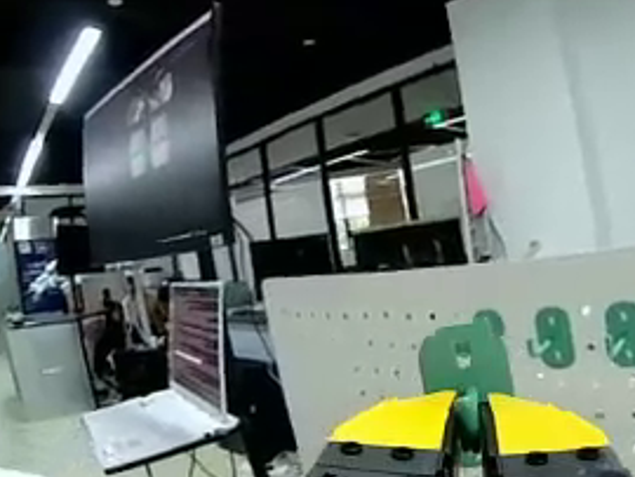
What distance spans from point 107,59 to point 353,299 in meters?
3.809

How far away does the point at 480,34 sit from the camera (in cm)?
279.4

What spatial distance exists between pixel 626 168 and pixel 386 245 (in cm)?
189.3

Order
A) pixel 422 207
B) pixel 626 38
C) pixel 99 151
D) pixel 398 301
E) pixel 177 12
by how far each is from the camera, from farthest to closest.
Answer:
pixel 422 207
pixel 177 12
pixel 626 38
pixel 99 151
pixel 398 301

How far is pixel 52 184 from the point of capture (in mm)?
5998

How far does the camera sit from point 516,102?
8.694 ft

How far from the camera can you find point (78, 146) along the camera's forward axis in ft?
17.087

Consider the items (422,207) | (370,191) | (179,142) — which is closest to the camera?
(179,142)

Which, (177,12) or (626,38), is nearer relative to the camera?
(626,38)

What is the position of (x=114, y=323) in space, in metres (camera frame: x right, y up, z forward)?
(-2.174, -0.921, 4.887)

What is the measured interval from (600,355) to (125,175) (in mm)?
867

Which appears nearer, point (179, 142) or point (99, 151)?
point (179, 142)

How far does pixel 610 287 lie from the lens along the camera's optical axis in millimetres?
267

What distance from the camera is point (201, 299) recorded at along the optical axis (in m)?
0.947

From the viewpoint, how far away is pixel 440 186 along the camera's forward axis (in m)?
3.942

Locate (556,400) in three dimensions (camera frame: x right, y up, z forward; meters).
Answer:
(0.157, -0.119, 0.305)

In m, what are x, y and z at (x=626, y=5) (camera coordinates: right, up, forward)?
(1.720, 1.329, 2.211)

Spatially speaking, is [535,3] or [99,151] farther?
[535,3]

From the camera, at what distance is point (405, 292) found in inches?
15.71

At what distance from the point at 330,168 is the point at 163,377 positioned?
2580 millimetres

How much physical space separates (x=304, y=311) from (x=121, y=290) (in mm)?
5275

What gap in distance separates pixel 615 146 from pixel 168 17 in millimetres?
2987

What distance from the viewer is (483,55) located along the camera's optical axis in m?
2.796
